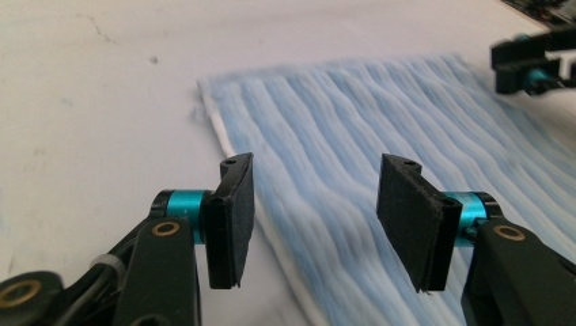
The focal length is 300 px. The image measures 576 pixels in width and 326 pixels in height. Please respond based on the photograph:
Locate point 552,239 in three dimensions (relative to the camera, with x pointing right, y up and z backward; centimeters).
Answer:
(15.9, -4.6, -17.7)

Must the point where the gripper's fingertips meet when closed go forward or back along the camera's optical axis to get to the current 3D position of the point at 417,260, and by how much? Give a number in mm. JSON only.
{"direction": "back", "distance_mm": 35}

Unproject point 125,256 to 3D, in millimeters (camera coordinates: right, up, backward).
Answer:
(-37, -21, -67)

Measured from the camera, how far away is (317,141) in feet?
0.598

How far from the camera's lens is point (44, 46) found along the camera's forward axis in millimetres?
180

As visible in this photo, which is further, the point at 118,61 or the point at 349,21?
the point at 349,21

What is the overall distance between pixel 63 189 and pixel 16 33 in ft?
0.413

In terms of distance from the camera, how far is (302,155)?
6.81 inches

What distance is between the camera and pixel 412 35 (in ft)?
1.008

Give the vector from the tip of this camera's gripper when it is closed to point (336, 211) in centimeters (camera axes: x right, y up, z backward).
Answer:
(1.6, -1.8, -4.1)

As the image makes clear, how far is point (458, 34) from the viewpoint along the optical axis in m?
0.339

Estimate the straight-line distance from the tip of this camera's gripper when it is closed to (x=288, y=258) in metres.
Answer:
0.042

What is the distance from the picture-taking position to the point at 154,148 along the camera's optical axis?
0.153 metres

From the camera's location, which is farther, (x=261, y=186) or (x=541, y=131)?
(x=541, y=131)

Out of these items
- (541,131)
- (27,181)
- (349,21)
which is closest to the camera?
(27,181)

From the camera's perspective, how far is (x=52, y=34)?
18.8cm

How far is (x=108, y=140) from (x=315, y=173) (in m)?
0.110

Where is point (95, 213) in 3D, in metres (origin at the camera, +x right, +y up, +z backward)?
(-0.083, -0.022, -0.126)

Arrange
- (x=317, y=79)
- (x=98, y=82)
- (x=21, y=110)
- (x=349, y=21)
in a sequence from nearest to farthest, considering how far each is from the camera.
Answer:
(x=21, y=110) → (x=98, y=82) → (x=317, y=79) → (x=349, y=21)

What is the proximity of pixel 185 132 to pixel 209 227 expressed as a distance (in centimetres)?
10.3

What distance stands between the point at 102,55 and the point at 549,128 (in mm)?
355

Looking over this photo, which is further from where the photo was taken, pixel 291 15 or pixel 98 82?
pixel 291 15

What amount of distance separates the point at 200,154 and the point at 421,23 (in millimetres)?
307

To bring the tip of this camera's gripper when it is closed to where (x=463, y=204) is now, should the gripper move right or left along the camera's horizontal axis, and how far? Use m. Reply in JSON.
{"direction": "right", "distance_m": 0.036}

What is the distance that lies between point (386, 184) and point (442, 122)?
0.156 meters

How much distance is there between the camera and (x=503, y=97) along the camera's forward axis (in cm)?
27.0

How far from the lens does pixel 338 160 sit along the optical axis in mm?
177
